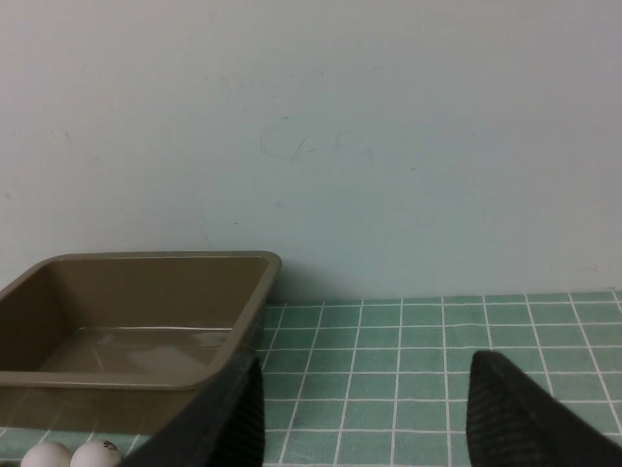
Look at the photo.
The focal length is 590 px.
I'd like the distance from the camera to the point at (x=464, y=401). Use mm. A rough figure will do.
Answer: Somewhere near 538 mm.
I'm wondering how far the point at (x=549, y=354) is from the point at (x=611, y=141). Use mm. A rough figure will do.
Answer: 224 mm or so.
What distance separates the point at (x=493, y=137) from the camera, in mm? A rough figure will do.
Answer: The point at (x=493, y=137) sits about 599 mm away.
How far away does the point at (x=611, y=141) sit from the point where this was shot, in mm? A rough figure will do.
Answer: 582 mm.
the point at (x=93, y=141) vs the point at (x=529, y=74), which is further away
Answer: The point at (x=93, y=141), by depth.
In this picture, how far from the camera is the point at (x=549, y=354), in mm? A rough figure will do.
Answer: Roughly 578 mm from the viewpoint.
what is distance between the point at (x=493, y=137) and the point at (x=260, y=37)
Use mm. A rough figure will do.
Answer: ~256 mm
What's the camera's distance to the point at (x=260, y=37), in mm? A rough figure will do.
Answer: The point at (x=260, y=37) sits about 593 mm away.
